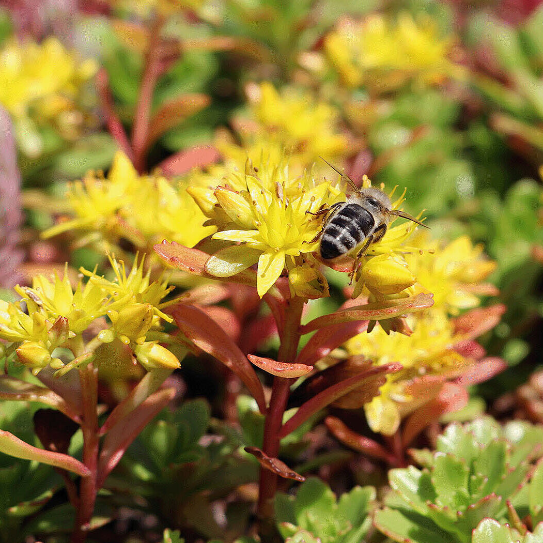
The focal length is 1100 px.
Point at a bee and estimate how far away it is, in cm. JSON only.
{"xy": [356, 221], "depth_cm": 15.3}
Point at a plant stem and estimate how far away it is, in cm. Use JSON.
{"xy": [278, 404], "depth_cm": 16.3}
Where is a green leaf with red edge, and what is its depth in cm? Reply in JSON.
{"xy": [371, 312], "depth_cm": 14.7}
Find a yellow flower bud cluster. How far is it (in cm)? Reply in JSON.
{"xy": [78, 321], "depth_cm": 15.4}
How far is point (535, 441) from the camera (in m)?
0.190
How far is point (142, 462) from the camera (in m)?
0.181
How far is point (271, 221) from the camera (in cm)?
15.1
